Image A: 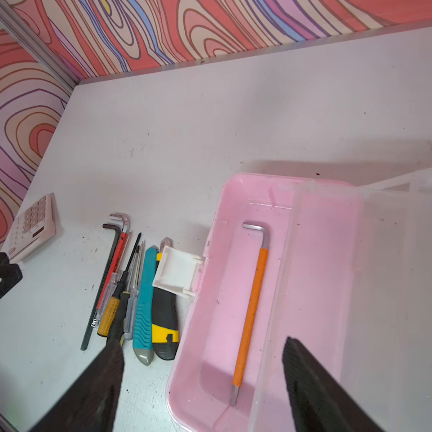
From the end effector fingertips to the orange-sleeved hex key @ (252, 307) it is 9 inches.
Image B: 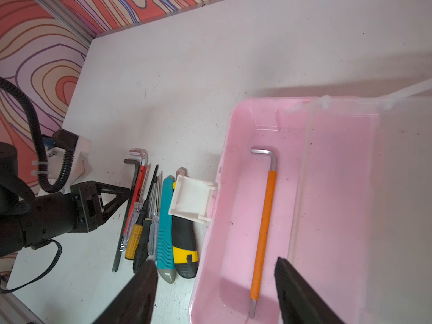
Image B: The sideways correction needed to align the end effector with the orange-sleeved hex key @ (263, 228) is 3 inches right.
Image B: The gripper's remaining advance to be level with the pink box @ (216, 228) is 4 inches.
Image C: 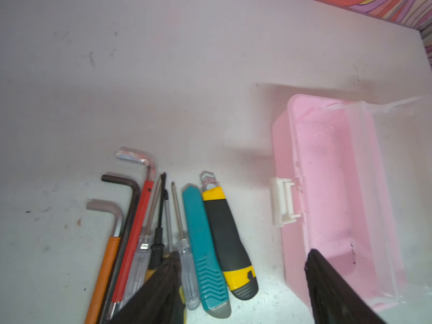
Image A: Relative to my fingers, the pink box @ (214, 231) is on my right.
